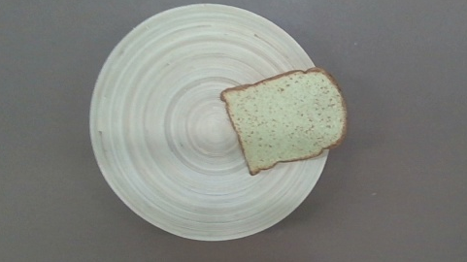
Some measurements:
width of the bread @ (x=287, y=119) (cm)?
14.3 centimeters
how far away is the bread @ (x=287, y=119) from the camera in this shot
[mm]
468 millimeters
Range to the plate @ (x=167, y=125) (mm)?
495 millimeters
